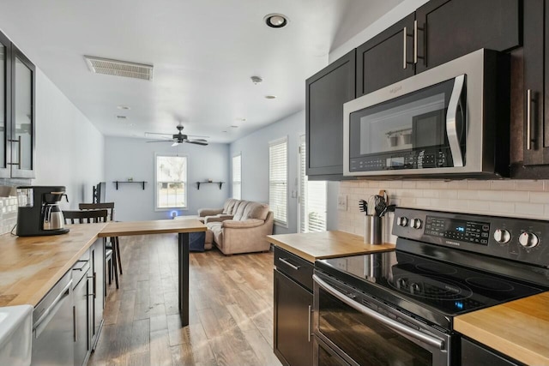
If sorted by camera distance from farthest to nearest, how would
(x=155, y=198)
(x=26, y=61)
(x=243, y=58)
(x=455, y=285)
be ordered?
1. (x=155, y=198)
2. (x=243, y=58)
3. (x=26, y=61)
4. (x=455, y=285)

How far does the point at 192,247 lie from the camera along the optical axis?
578 centimetres

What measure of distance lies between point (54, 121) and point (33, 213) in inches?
83.0

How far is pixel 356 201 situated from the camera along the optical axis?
2396mm

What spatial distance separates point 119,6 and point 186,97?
7.43 ft

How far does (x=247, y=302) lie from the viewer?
3354 millimetres

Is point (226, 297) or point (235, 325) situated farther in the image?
point (226, 297)

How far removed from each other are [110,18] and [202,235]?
4.15 metres

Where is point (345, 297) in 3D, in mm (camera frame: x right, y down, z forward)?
(308, 500, 1337)

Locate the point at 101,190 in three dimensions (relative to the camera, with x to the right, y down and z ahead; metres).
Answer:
(-4.03, 0.18, 7.16)

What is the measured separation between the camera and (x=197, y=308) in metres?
3.19

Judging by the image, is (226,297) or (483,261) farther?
(226,297)

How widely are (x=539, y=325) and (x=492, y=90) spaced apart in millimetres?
785

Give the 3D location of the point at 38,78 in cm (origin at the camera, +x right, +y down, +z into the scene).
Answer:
(-248, -110, 323)

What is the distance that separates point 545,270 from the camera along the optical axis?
115 cm

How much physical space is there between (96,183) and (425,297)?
283 inches

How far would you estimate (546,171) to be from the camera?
1.01m

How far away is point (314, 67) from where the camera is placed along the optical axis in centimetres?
323

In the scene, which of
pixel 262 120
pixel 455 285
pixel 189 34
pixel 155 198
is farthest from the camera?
pixel 155 198

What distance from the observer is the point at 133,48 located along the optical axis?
2752 millimetres

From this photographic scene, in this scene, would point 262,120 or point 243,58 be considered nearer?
point 243,58

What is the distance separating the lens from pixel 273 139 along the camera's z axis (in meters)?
6.22

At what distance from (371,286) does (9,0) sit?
2810 mm
